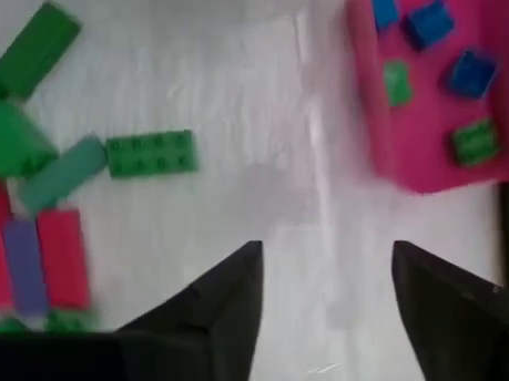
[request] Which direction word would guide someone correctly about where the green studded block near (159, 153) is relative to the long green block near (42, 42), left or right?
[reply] right
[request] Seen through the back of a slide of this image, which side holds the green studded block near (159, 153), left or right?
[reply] right
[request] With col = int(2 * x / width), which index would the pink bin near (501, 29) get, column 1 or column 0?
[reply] column 1
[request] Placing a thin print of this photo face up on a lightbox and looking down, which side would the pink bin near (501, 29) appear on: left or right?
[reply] right
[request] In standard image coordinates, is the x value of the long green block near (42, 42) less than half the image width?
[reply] yes
